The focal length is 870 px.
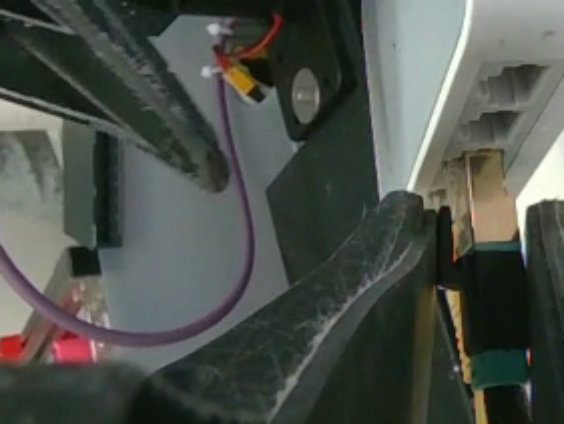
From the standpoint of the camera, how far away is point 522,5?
10.6cm

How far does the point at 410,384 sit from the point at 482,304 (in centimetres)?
1.9

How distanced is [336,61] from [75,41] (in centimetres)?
28.8

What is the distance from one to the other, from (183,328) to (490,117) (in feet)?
1.843

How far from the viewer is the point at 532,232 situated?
0.127 metres

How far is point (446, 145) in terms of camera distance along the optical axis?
13.6 cm

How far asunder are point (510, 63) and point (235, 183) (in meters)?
0.479

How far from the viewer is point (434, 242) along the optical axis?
0.134 meters

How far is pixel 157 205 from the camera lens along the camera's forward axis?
0.729 metres

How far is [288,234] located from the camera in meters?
0.523

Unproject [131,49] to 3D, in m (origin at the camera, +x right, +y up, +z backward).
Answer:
(-0.025, 0.028, -0.157)

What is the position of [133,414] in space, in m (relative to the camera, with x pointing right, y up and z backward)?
(-0.006, -0.009, -0.041)

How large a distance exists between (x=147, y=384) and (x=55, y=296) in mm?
933

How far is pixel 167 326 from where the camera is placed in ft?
2.368

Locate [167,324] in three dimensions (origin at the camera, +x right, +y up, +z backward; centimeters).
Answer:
(-8.2, -8.4, -72.2)

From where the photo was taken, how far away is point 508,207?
0.136m

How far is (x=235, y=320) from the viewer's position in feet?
1.965

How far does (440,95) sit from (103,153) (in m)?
0.712
